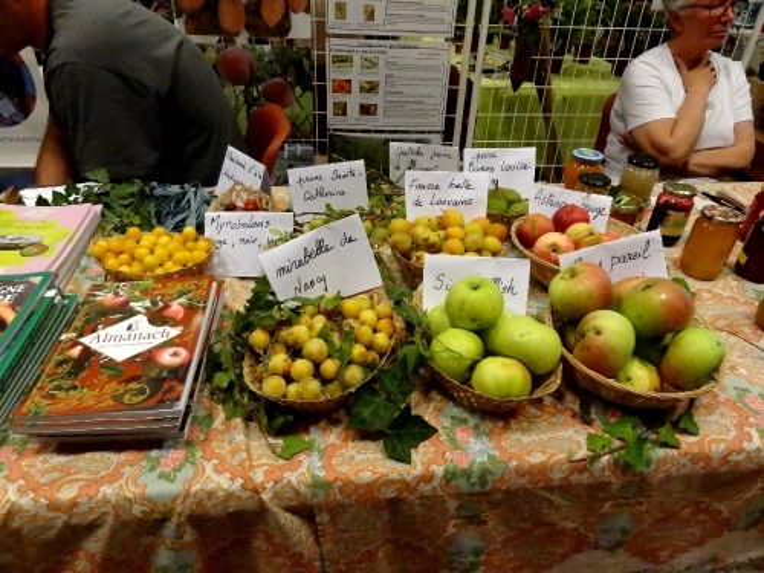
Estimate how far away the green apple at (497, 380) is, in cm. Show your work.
Edges: (470, 377), (532, 377)
True size ≈ 8.7 cm
Size in the image = 532 - 470 = 62 px
Focal length ≈ 540 px
Depth = focal length · true size / size in the image = 540 · 8.7 / 62 = 75.8 cm
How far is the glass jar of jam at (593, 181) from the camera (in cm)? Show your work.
Edges: (576, 181), (611, 183)
True size ≈ 8.1 cm
Size in the image = √((611 - 576)² + (183 - 181)²) = 35 px
Depth = focal length · true size / size in the image = 540 · 8.1 / 35 = 125.0 cm
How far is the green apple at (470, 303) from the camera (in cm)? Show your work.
Edges: (443, 303), (503, 303)
True size ≈ 9.0 cm
Size in the image = 503 - 443 = 60 px
Depth = focal length · true size / size in the image = 540 · 9.0 / 60 = 81.0 cm
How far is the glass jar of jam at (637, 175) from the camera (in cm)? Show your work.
Edges: (648, 154), (632, 195)
True size ≈ 11.1 cm
Size in the image = √((648 - 632)² + (195 - 154)²) = 44 px
Depth = focal length · true size / size in the image = 540 · 11.1 / 44 = 136.2 cm
